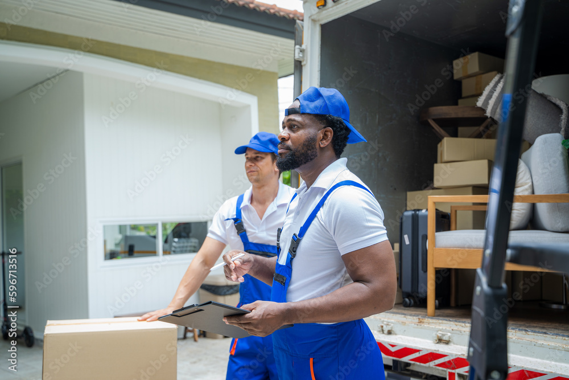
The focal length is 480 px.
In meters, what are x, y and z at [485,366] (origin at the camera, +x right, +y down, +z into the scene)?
(0.30, 0.27, 0.73)

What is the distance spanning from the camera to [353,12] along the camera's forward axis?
4117 millimetres

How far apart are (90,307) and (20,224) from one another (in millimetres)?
3437

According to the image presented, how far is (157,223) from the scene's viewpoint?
750 centimetres

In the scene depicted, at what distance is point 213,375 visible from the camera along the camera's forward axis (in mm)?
5664

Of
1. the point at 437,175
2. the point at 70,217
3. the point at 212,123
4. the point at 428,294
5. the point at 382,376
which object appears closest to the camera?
the point at 382,376

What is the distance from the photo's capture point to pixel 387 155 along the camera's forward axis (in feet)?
14.5

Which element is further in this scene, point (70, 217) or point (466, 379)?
point (70, 217)

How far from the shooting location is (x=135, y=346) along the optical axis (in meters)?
2.29

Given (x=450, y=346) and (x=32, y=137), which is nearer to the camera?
(x=450, y=346)

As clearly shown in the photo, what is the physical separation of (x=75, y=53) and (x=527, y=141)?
530 centimetres

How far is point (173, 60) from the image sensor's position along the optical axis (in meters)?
7.39

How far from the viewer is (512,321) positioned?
3.12 m

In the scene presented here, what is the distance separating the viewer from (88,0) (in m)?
5.75

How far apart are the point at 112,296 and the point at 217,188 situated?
2.43 m

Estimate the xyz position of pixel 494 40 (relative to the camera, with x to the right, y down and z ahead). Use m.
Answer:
(2.22, -1.58, 5.11)

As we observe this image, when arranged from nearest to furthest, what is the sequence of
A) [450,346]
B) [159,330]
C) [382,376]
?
[382,376]
[159,330]
[450,346]

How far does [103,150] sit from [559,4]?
5.70m

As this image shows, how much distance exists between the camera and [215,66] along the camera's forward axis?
25.9ft

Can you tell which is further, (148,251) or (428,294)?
(148,251)

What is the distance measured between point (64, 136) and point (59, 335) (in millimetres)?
5489

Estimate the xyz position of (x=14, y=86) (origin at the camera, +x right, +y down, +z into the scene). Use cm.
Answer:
(-430, -164, 772)

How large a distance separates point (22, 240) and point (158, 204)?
3.43 m
